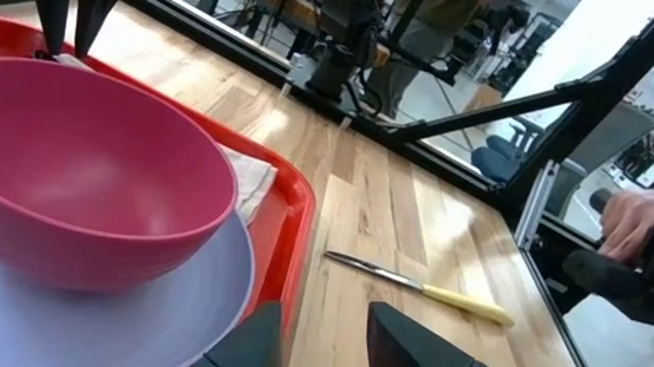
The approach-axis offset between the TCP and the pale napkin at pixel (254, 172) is 35 centimeters.
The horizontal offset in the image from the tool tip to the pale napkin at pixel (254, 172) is 5 centimeters to the left.
